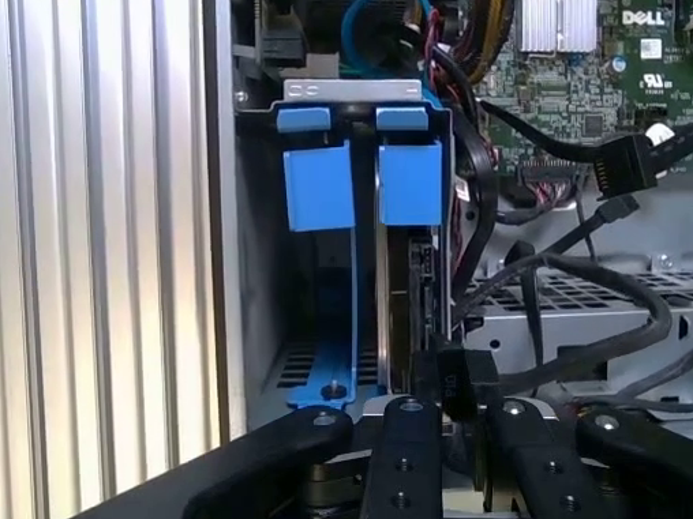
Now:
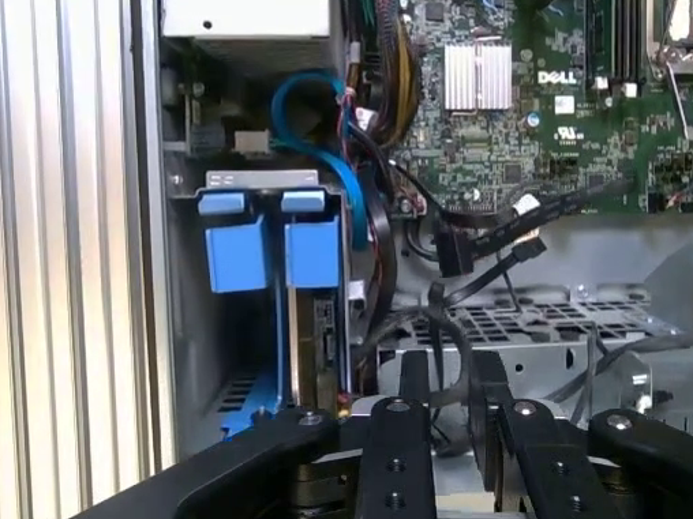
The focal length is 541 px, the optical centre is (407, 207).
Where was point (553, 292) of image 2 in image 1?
[631, 261]
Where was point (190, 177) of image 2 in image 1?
[253, 98]
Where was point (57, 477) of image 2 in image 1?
[78, 467]
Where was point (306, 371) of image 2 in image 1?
[398, 332]
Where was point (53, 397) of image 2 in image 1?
[74, 376]
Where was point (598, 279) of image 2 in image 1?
[683, 247]
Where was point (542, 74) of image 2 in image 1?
[627, 14]
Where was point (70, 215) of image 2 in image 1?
[94, 171]
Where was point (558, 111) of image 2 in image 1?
[644, 55]
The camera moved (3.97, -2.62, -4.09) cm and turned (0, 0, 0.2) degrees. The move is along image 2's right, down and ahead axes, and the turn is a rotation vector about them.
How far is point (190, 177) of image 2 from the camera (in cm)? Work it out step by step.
In image 1: (253, 98)
Lens distortion: small
With the camera's turn undone = (253, 98) rotated by (0, 0, -0.2) degrees = (253, 99)
Disparity in y = 99 − 177 = -78 px
Pixels from centre = 99 − 207 = -108 px
Depth = (focal length × move down − pixels from centre × move ahead) ÷ disparity = (541 × (-2.62) − (-108) × (-4.09)) ÷ (-78) = (-1417.42 − 441.72) ÷ (-78) = -1859.14 ÷ (-78) = 23.8 cm
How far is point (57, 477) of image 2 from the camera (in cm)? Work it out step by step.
In image 1: (78, 467)
Lens distortion: small
With the camera's turn undone = (78, 467) rotated by (0, 0, -0.2) degrees = (79, 468)
Disparity in x = 79 − 57 = 22 px
Pixels from centre = 79 − 407 = -328 px
Depth = (focal length × move right − pixels from centre × move ahead) ÷ disparity = (541 × 3.97 − (-328) × (-4.09)) ÷ 22 = (2147.77 − 1341.52) ÷ 22 = 806.25 ÷ 22 = 36.6 cm
